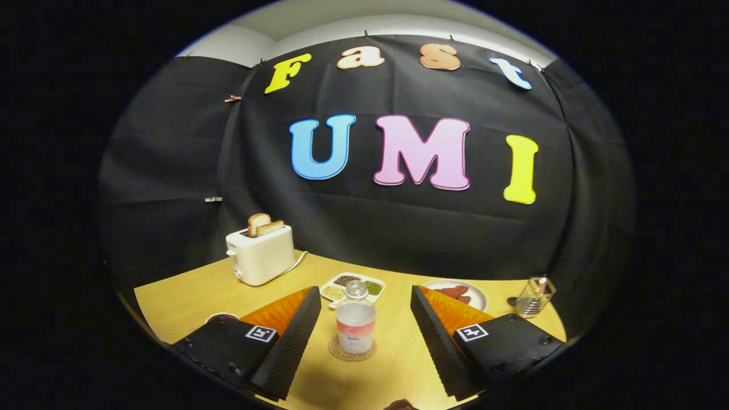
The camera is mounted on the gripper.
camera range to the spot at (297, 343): 7.5 cm
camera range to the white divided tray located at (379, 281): 49.5 cm
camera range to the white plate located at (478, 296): 38.1 cm
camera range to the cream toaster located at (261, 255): 43.7 cm
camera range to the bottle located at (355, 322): 20.3 cm
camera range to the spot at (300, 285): 47.3 cm
